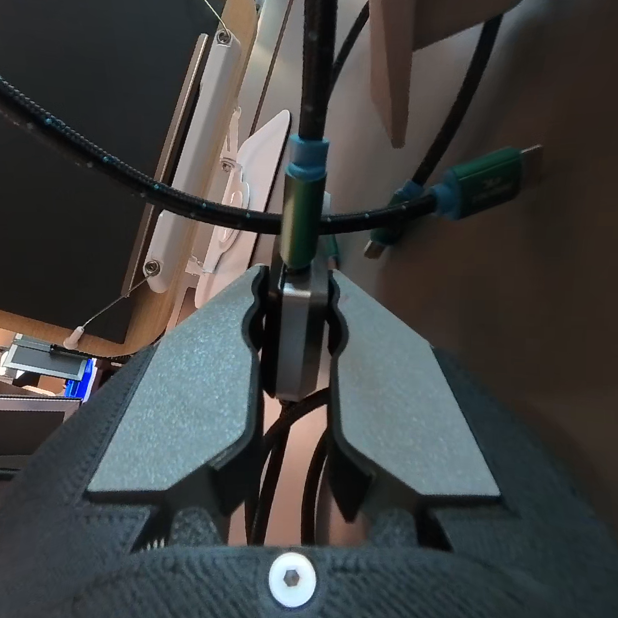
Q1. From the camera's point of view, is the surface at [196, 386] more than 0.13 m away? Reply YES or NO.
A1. NO.

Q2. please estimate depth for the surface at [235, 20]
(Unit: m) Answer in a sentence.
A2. The surface at [235, 20] sits 0.322 m from the camera.

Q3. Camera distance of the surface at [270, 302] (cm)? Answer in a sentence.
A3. The surface at [270, 302] lies at roughly 11.3 cm from the camera.

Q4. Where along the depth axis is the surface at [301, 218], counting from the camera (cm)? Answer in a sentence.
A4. The surface at [301, 218] is at a depth of 10.3 cm.

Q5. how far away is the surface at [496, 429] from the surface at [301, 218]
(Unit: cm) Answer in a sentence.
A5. The distance of the surface at [301, 218] from the surface at [496, 429] is about 6.6 cm.

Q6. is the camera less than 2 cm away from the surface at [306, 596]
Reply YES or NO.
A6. NO.

